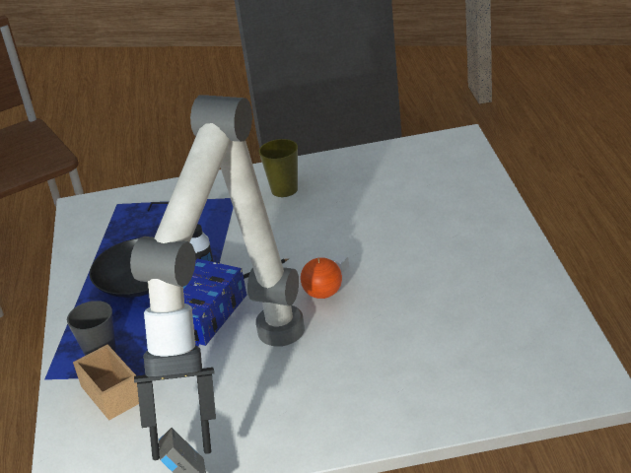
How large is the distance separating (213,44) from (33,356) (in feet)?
7.45

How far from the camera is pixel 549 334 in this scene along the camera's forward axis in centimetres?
181.0

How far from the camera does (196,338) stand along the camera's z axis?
1885mm

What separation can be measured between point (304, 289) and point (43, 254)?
211.3 cm

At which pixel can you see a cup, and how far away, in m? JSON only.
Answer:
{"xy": [93, 325], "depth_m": 1.910}

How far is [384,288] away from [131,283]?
1.654 ft

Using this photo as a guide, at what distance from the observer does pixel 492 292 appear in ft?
6.30

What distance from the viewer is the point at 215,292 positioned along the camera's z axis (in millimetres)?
1904

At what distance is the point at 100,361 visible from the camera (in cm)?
182.8

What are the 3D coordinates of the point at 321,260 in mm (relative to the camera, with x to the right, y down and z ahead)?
(12, 45, 1939)

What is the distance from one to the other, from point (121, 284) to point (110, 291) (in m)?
0.04

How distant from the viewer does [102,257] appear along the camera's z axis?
2.09 meters

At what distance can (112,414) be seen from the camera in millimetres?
1757

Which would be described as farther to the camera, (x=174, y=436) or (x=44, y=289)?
(x=44, y=289)

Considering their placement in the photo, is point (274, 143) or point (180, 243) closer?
point (180, 243)

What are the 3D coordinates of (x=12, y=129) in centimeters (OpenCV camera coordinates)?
(-106.8, -37.7, 365.7)

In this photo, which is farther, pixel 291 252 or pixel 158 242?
pixel 291 252

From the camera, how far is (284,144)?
226.3cm
